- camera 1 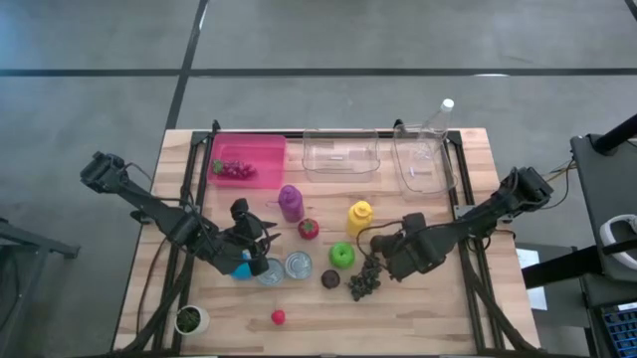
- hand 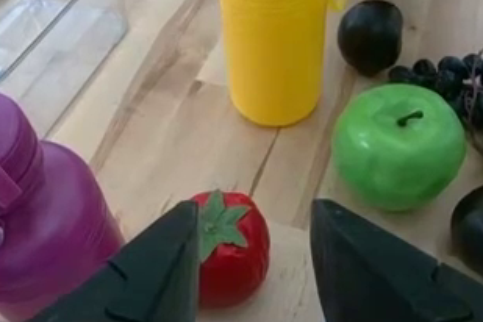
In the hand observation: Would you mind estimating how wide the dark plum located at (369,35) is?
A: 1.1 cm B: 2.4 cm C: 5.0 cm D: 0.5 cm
C: 5.0 cm
